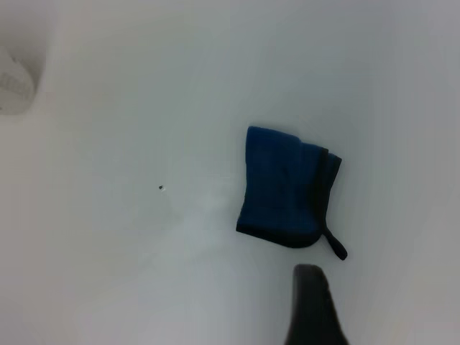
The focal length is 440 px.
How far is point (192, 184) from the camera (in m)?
0.480
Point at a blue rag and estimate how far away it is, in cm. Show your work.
Pixel: (291, 172)
Opposite edges: (284, 245), (309, 143)
Size in the image = √((309 - 284)² + (245 - 143)²) = 105 px
Real size ≈ 11.4 cm
Distance from the camera = focal length × real size / size in the image = 440 × 11.4 / 105 = 47.8 cm
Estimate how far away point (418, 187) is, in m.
0.489
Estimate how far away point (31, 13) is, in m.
0.467
